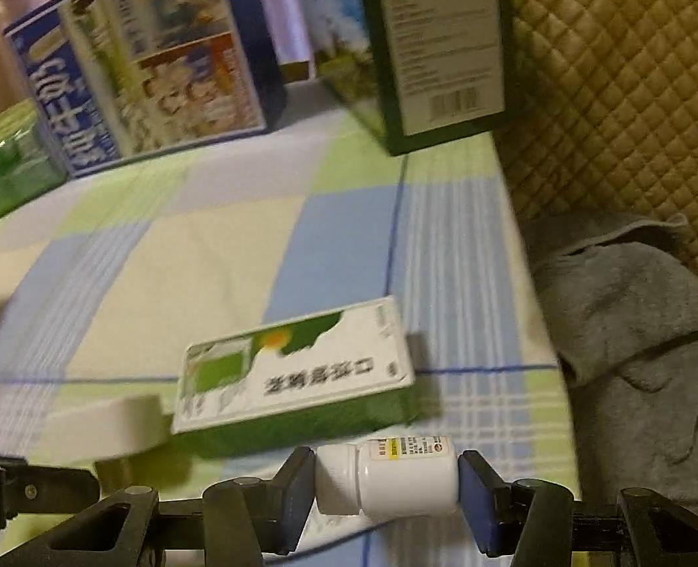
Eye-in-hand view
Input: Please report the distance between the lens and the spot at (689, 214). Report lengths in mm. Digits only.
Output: 549
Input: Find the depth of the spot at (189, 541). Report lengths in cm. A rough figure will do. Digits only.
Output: 8
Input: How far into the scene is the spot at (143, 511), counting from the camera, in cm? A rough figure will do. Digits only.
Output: 8
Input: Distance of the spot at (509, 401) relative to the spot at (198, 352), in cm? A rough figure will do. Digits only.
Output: 16
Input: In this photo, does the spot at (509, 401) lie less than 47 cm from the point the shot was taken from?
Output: yes
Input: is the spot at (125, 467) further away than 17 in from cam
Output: no
